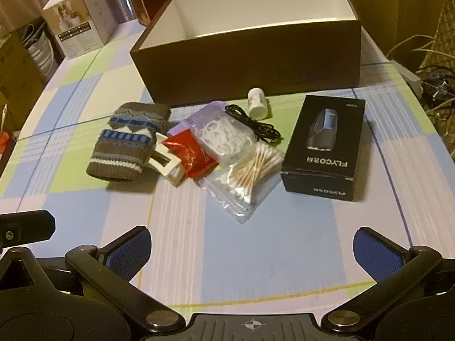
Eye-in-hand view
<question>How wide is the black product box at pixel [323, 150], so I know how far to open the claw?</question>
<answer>77 millimeters.</answer>
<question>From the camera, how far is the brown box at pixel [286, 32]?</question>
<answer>388 millimeters.</answer>
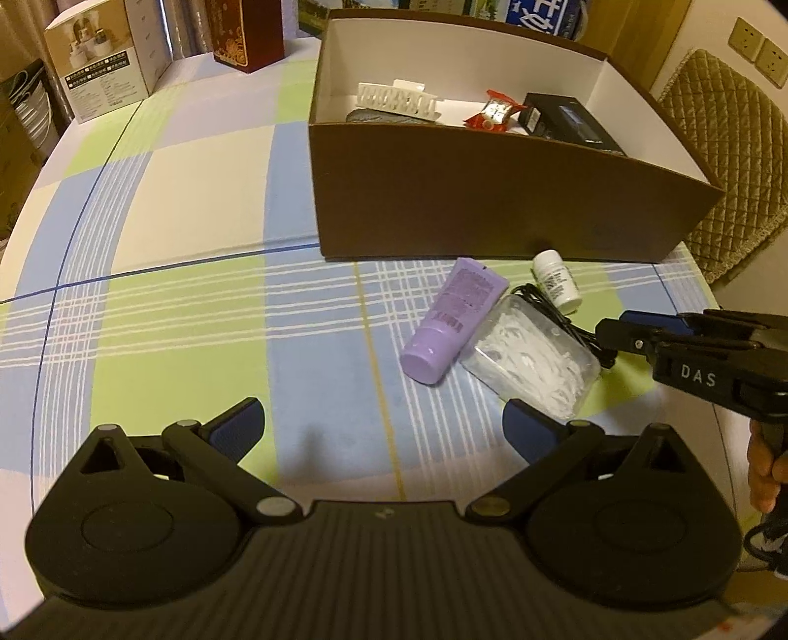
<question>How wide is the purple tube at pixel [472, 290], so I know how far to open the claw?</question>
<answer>31 millimeters.</answer>
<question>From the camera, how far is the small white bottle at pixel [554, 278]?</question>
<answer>254 millimeters.</answer>
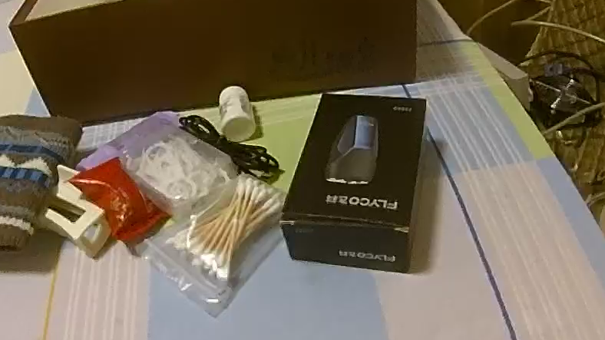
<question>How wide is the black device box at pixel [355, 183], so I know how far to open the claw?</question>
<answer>77 millimeters.</answer>
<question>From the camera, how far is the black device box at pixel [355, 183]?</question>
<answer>350 millimeters.</answer>
